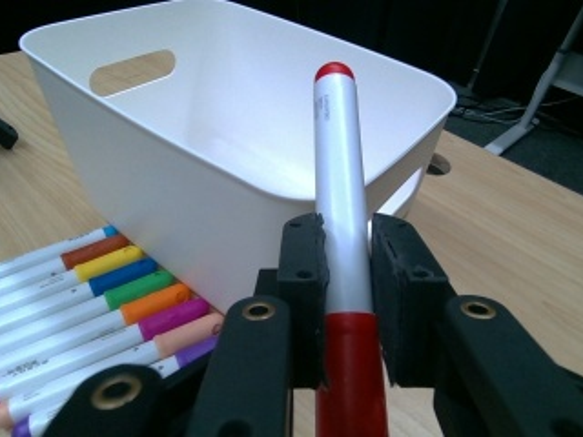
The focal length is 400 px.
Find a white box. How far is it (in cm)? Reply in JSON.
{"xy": [150, 146], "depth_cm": 19.9}
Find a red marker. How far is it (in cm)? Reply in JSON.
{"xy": [348, 401], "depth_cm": 8.0}
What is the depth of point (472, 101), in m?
2.14
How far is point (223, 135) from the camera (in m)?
0.43
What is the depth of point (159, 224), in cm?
25.1
